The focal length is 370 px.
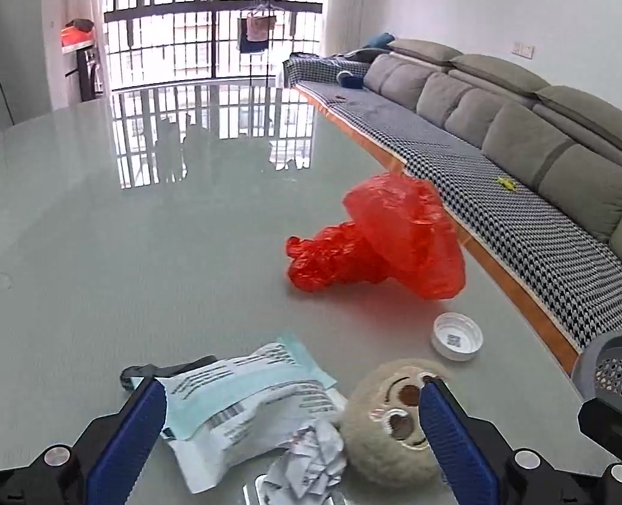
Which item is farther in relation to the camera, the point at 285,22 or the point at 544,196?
the point at 285,22

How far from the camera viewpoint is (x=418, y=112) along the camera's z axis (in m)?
2.17

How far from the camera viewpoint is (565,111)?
135.3 cm

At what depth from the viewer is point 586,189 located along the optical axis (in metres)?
1.16

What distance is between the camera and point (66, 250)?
1.025 ft

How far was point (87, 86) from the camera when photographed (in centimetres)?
246.1

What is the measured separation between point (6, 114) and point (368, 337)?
96.04 inches

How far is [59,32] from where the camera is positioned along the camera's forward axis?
1702 millimetres

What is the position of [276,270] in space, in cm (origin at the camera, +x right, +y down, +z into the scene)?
(-2.9, 1.6, 31.4)

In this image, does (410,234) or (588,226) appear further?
(588,226)

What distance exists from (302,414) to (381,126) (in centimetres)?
174.0

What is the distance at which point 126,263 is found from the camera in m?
0.30

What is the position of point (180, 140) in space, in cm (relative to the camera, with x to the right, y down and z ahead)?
(-21.5, -19.0, 57.2)

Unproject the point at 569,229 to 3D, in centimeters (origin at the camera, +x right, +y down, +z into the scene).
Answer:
(94.7, -10.6, 111.8)

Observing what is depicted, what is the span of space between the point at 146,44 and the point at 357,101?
244.6 cm

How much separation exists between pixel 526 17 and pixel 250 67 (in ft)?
8.95

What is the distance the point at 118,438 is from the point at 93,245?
308 mm

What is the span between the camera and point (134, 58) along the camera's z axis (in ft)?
10.19

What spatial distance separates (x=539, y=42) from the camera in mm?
1604

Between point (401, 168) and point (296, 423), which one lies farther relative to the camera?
point (401, 168)

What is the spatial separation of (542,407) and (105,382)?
1.009 ft

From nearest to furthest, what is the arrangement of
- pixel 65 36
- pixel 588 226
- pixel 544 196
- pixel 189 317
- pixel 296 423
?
pixel 296 423
pixel 189 317
pixel 588 226
pixel 544 196
pixel 65 36

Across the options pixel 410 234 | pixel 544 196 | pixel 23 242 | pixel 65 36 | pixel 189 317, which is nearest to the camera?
pixel 410 234
